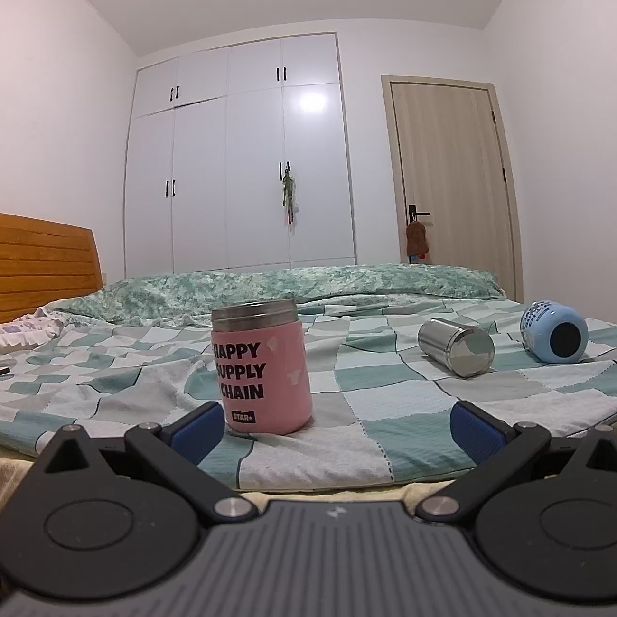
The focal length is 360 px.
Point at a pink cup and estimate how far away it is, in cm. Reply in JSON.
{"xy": [259, 350], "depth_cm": 27.9}
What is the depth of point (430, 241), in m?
2.35
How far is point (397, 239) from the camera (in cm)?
234.2
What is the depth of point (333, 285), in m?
1.19
